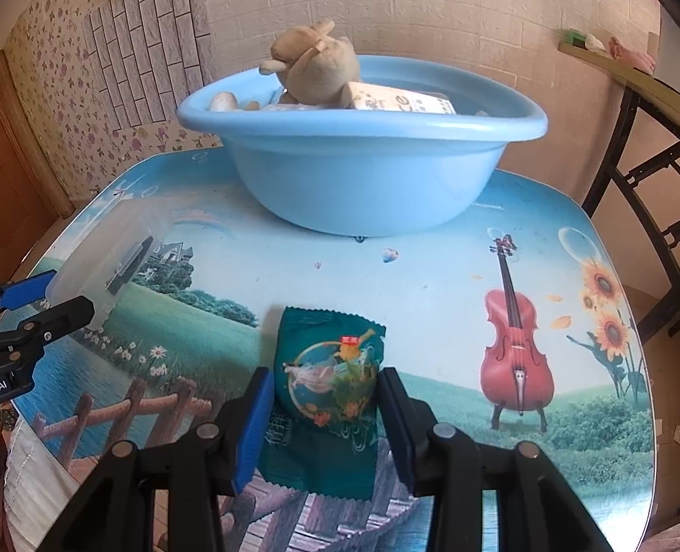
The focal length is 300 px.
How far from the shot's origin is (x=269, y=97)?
24.2 centimetres

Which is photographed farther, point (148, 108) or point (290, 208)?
point (148, 108)

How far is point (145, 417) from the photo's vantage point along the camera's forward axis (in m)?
0.112

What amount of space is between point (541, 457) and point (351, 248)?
153mm

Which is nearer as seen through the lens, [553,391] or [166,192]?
[553,391]

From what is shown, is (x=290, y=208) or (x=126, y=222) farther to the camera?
(x=126, y=222)

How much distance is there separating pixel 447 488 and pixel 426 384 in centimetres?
7.4

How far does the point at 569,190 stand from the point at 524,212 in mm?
667

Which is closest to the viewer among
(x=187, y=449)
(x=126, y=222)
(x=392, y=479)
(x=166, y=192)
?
(x=187, y=449)

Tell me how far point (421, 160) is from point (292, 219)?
0.297ft

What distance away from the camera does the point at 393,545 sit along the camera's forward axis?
7.8 centimetres

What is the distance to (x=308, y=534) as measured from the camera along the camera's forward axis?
0.268 ft

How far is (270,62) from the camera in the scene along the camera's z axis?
12.2cm

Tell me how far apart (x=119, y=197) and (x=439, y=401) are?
0.379m

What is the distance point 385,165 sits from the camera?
0.417 feet

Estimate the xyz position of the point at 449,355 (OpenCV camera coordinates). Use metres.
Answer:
(0.054, 0.038, 0.135)

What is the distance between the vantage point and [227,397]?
12.2 cm

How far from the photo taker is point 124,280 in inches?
7.00

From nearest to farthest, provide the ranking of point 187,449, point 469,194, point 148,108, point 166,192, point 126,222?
1. point 187,449
2. point 469,194
3. point 126,222
4. point 166,192
5. point 148,108

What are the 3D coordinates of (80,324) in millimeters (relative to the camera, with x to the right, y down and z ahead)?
(-154, 26, 125)

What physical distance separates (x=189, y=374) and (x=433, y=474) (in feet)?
0.400

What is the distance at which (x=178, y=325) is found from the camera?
0.150 metres

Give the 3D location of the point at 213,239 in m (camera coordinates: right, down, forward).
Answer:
(-0.091, -0.028, 0.200)
